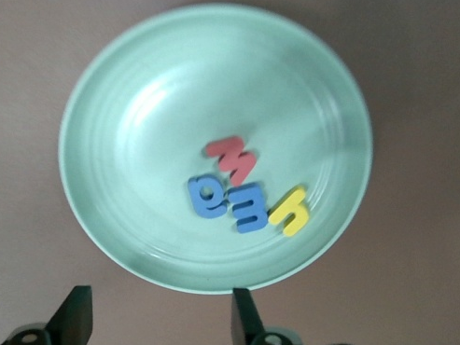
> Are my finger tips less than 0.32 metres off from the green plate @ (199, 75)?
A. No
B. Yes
B.
